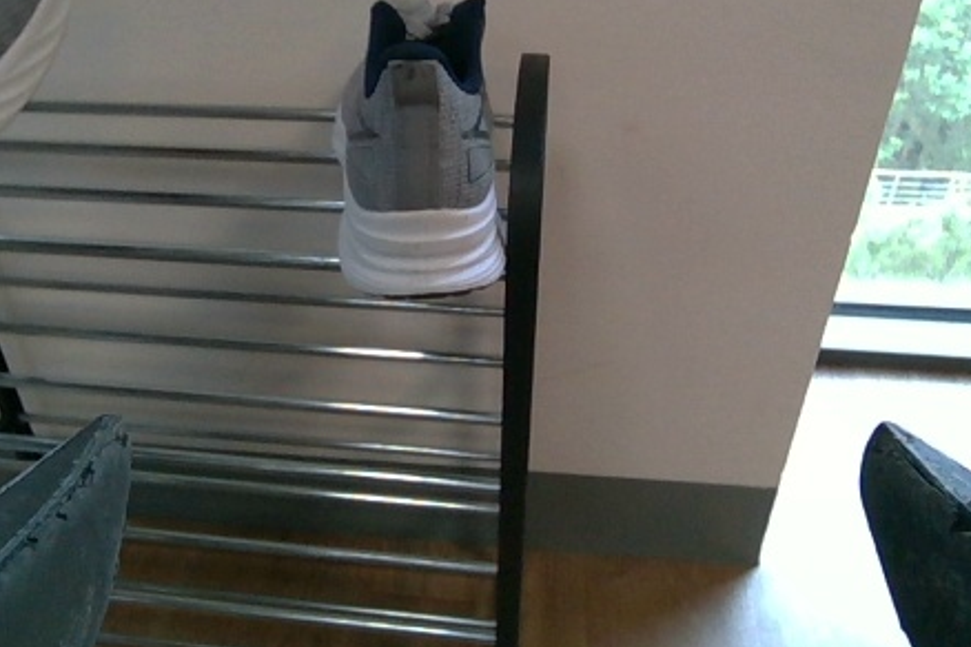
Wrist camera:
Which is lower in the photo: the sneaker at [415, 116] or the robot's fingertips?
The robot's fingertips

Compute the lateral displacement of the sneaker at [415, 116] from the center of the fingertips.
Left: 1.3 cm

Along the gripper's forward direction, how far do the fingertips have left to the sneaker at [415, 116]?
Roughly 27.7 cm

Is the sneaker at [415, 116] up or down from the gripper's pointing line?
Down

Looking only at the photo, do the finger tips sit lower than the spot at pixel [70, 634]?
No

